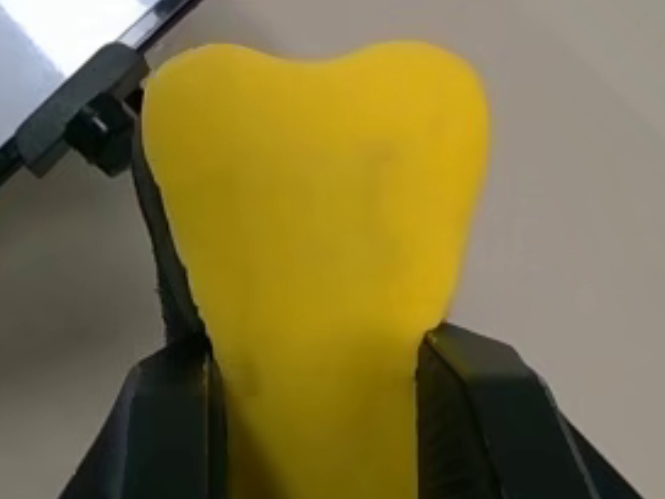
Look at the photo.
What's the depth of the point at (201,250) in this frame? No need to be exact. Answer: 4 in
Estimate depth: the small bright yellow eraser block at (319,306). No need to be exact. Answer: 4 in
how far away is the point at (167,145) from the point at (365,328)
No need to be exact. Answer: 1 in
